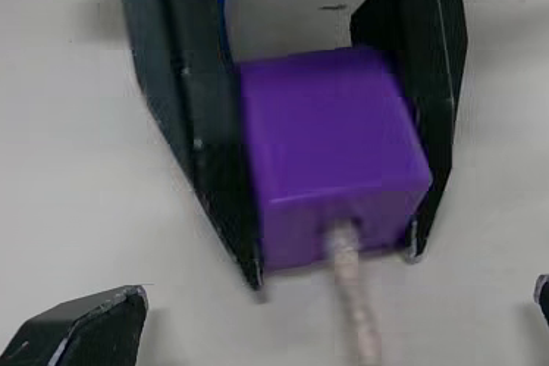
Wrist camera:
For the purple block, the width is 3 cm.
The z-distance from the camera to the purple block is 10 cm.
